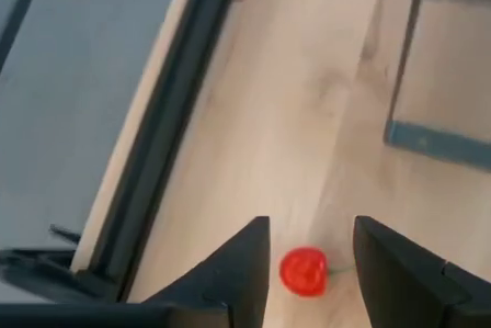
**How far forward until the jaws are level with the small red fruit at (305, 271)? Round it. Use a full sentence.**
Looking down the gripper's axis, the fingertips are behind the small red fruit at (305, 271) by 5 cm.

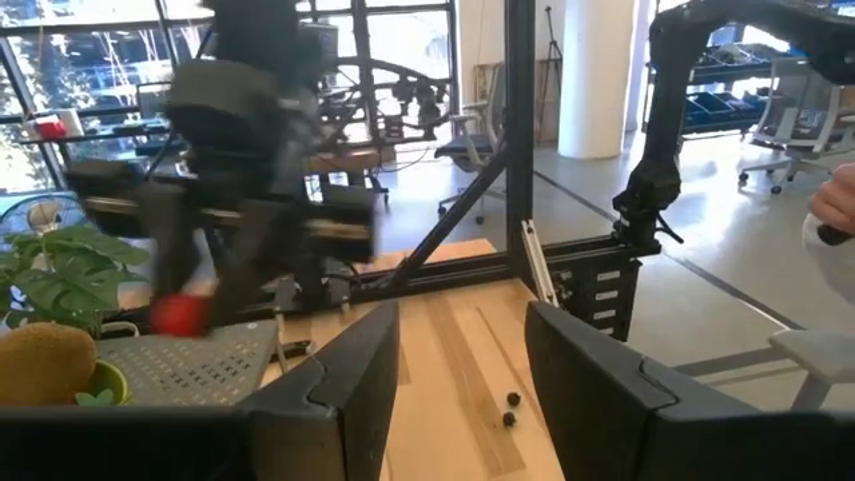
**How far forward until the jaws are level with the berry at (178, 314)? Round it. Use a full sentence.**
Looking down the gripper's axis, the fingertips are behind the berry at (178, 314) by 9 cm.

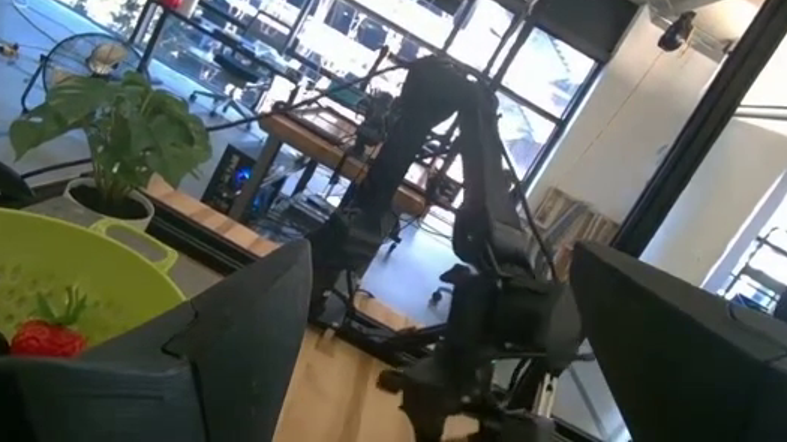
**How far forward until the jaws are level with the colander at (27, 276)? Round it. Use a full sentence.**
Looking down the gripper's axis, the fingertips are behind the colander at (27, 276) by 17 cm.

